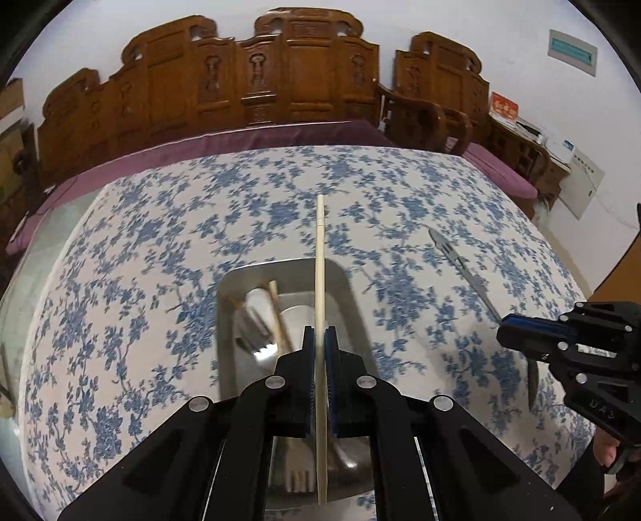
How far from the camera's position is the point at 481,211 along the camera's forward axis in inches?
17.10

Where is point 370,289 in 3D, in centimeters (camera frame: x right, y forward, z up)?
(6.0, 28.8, -2.0)

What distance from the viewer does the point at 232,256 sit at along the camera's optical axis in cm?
30.9

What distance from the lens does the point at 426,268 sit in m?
0.316

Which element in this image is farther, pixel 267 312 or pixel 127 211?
pixel 127 211

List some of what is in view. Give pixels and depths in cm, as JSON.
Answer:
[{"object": "blue-flowered tablecloth", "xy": [160, 248], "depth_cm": 31.1}, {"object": "carved wooden bench", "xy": [257, 80], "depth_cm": 86.1}]

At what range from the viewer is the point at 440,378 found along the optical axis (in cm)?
21.9

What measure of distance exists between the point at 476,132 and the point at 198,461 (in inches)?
69.99

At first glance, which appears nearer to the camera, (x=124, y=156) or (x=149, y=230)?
(x=149, y=230)

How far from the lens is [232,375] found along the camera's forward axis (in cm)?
19.9

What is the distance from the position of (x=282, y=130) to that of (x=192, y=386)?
1.018 m

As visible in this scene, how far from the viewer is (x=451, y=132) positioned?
0.754m

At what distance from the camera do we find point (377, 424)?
61 millimetres

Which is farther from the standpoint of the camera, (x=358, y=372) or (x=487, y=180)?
(x=487, y=180)

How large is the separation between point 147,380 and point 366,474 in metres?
0.233

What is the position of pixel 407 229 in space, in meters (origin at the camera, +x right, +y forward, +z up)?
(0.137, 0.366, 0.068)

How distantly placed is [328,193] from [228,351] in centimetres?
31.1

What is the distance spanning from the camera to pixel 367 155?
538 mm
